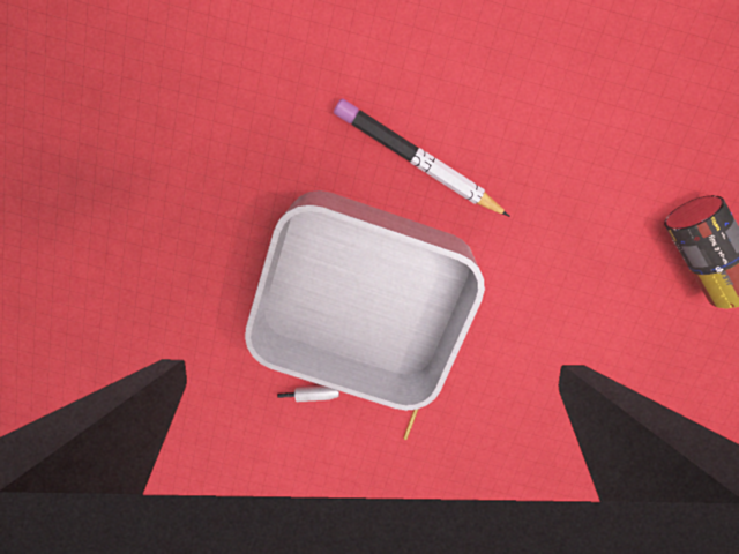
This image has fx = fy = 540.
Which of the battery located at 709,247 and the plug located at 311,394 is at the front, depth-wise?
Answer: the battery
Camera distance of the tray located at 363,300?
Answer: 36.1 cm
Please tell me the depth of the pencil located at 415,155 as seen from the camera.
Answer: 32.0 cm
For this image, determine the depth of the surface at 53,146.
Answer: 33.7 cm
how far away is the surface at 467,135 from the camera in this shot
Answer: 32.4 cm
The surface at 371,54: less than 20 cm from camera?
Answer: nope
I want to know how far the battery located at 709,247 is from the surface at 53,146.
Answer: 39.5 cm
